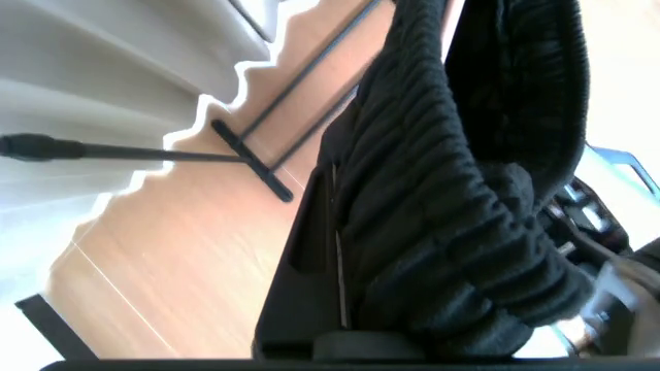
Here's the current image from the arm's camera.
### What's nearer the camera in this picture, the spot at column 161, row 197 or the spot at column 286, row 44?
the spot at column 286, row 44

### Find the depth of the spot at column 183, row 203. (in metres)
roughly 1.35 m

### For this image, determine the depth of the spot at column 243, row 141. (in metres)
roughly 1.22 m

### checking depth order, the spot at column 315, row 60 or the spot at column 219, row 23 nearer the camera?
the spot at column 219, row 23

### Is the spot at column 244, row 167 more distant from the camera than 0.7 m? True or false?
true

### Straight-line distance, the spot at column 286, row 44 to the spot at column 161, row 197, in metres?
roughly 0.78 m

